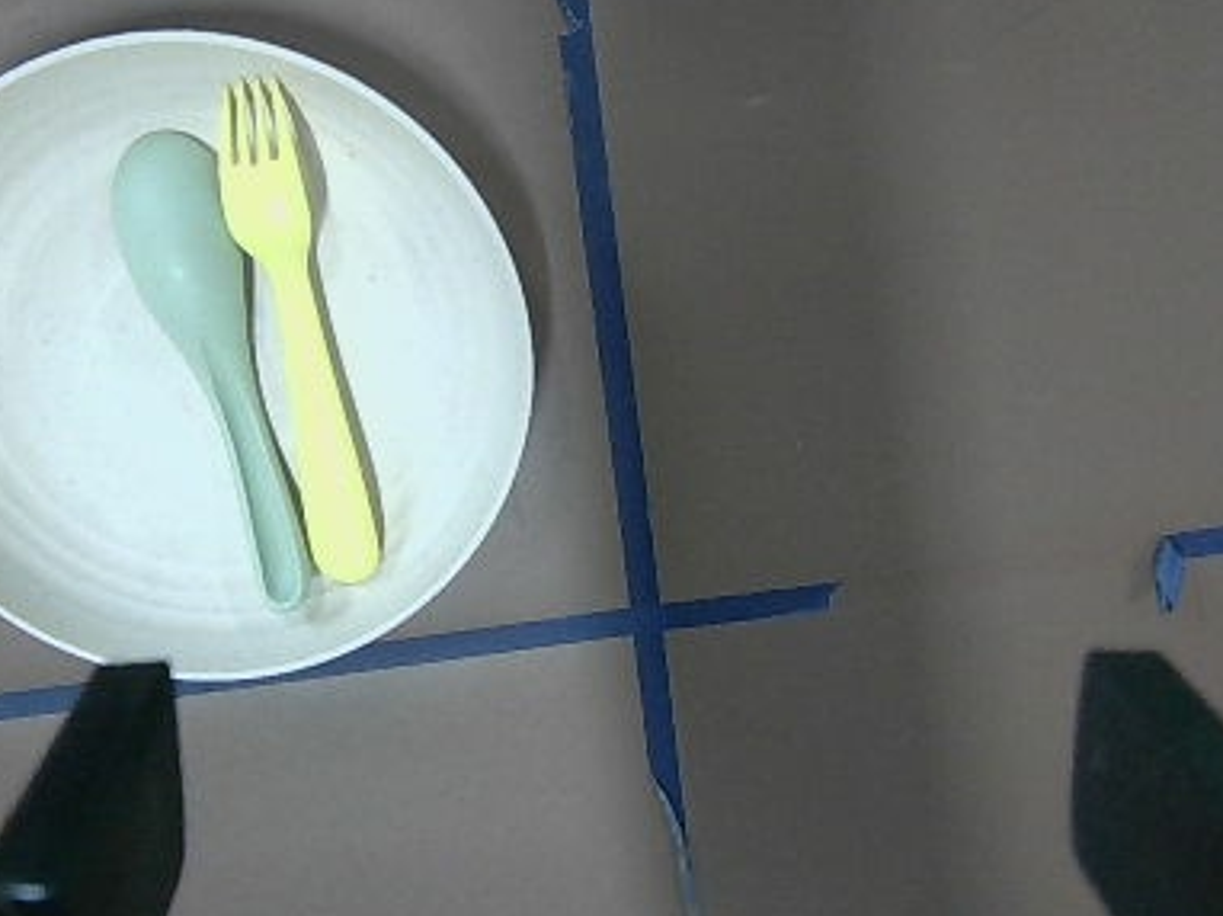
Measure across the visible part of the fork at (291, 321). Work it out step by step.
Actual size ≈ 15.4 cm
Edges: (242, 82), (345, 580)
Size in the image = √((345 - 242)² + (580 - 82)²) = 509 px
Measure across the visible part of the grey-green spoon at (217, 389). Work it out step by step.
Actual size ≈ 15.0 cm
Edges: (150, 136), (275, 607)
Size in the image = √((275 - 150)² + (607 - 136)²) = 487 px
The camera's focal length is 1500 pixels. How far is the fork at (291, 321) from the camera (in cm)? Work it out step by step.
Distance = focal length · actual size / size in the image = 1500 · 15.4 / 509 = 45.4 cm
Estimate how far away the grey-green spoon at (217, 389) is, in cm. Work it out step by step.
Distance = focal length · actual size / size in the image = 1500 · 15.0 / 487 = 46.2 cm
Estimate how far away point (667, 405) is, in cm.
46.8
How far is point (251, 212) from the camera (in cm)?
42.8
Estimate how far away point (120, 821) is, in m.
0.123
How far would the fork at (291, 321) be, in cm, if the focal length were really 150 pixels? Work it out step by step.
Distance = focal length · actual size / size in the image = 150 · 15.4 / 509 = 4.5 cm
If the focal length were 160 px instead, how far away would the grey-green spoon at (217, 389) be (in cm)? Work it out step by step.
Distance = focal length · actual size / size in the image = 160 · 15.0 / 487 = 4.9 cm
